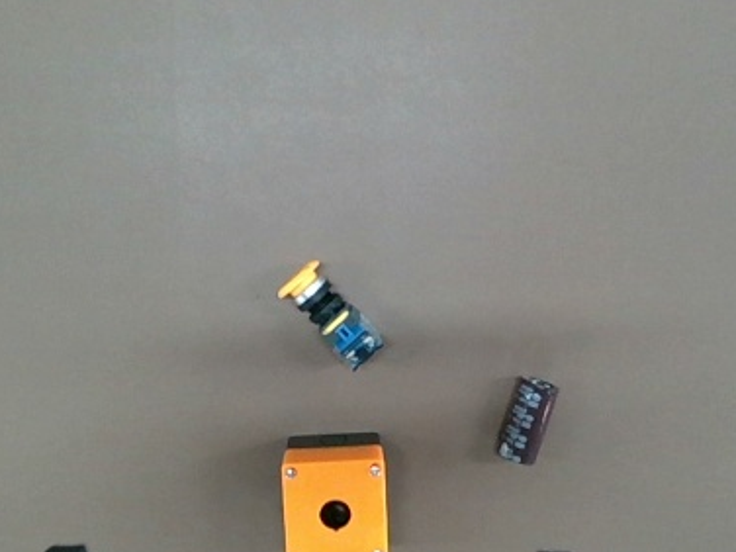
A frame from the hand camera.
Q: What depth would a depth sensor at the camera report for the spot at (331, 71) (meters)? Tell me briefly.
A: Close to 0.549 m.
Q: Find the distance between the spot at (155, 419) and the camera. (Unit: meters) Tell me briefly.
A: Somewhere near 0.575 m.
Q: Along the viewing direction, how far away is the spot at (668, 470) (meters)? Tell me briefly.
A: The depth is 0.592 m.
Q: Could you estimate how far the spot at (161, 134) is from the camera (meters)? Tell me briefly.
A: Approximately 0.551 m.
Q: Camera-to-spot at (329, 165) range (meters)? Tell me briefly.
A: I'd say 0.557 m.
